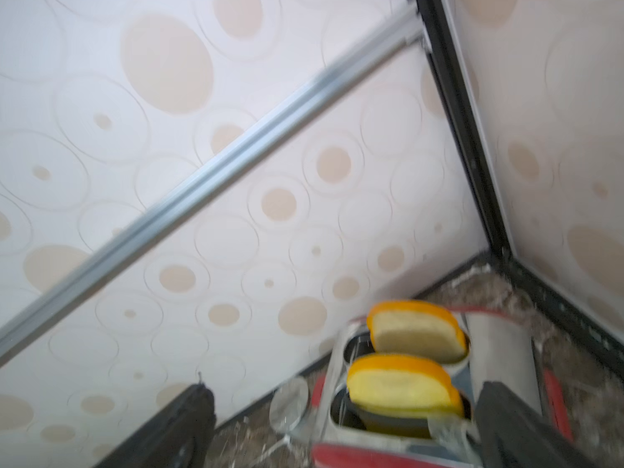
The 3D distance between the surface at (79, 236) and the surface at (360, 180) comes to 17.3 inches.
Of the surface at (321, 8) and the surface at (103, 181), the camera is farther from the surface at (103, 181).
For the surface at (139, 226) versus the surface at (516, 90), closer to the camera is the surface at (516, 90).
A straight line from the surface at (103, 181) to the surface at (321, 8) would be 14.7 inches long.
In this image, the depth of the surface at (360, 180) is roughly 18.7 inches.
In camera coordinates, the surface at (79, 236) has a depth of 18.5 inches.
The z-distance from the camera to the surface at (390, 372) is 9.3 inches.
